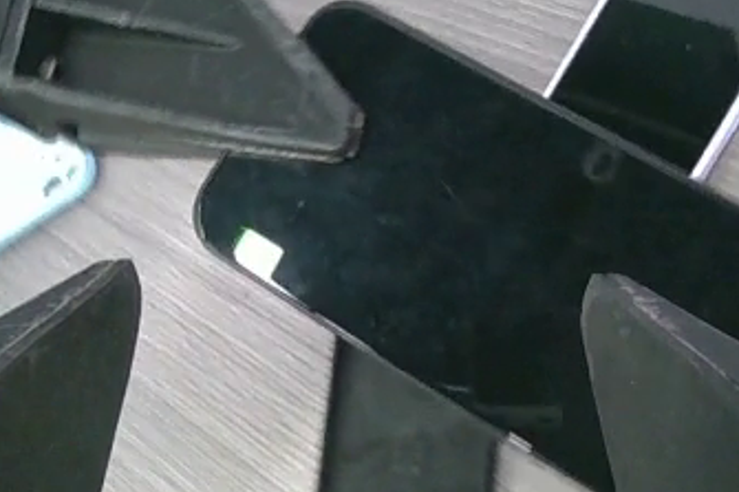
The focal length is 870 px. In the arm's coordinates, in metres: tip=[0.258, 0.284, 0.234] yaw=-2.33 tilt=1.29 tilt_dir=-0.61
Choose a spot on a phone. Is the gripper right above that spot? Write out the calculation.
Phone: at (545, 250)
Going straight down, the gripper lands at: (448, 343)
Gap right in the image: about 0.021 m
Gap up in the image: about 0.019 m
Image right, in the arm's axes = (cos(yaw), sin(yaw)) = (cos(-2.33), sin(-2.33)) = (-0.688, -0.725)
Image up, in the arm's axes = (-sin(yaw), cos(yaw)) = (0.725, -0.688)
Move = gap right * image right + gap up * image up = 0.021 * (-0.688, -0.725) + 0.019 * (0.725, -0.688) = (-0.001, -0.028) m
Goal = tip + move = (0.258, 0.284) + (-0.001, -0.028) = (0.257, 0.256) m
Length of the move = sqrt((-0.001)^2 + (-0.028)^2) = 0.028 m
Lined up (within 0.02 m)? 0.028 >= 0.02, so no
